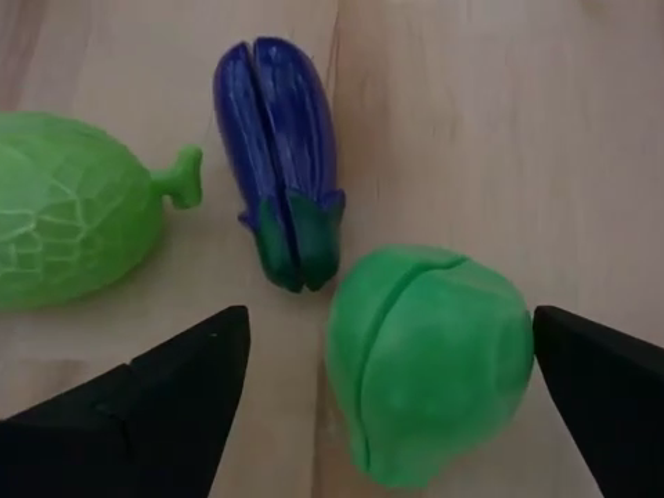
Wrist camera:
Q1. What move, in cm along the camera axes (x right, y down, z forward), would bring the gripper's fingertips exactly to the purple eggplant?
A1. [-3.0, -4.6, 1.1]

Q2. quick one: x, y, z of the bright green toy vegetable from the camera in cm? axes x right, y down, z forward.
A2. [1.5, 2.1, 8.8]

